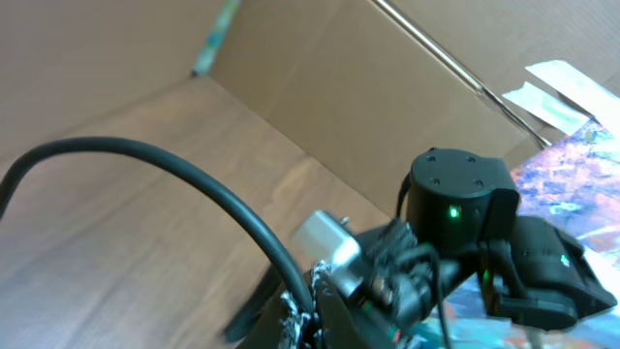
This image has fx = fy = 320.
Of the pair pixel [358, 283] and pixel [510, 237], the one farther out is pixel [510, 237].
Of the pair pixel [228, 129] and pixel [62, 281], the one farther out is pixel [228, 129].
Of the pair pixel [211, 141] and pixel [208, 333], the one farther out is pixel [211, 141].
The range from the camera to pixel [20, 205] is 0.464 metres.
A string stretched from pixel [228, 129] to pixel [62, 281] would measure 0.499 metres.
